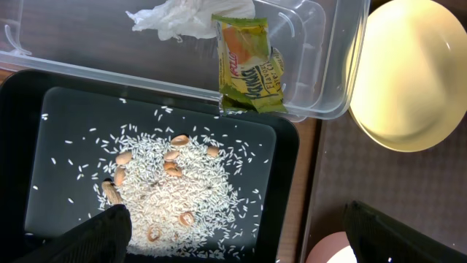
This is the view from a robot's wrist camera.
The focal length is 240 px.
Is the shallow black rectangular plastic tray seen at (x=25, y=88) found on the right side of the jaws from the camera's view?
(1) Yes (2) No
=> 2
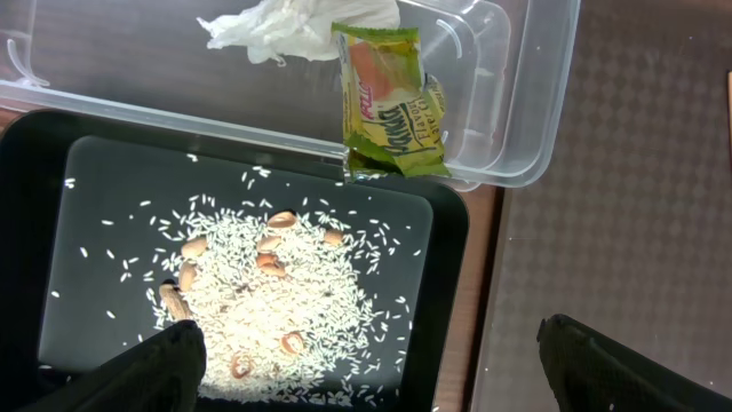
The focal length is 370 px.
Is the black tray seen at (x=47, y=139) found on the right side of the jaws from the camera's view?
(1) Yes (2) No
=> 2
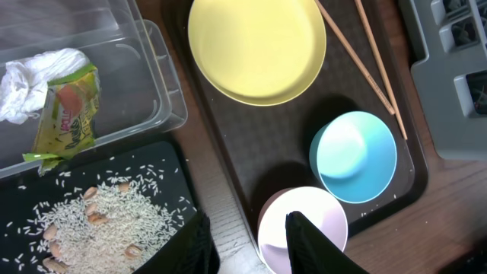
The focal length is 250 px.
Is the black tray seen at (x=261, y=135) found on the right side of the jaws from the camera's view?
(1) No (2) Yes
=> 2
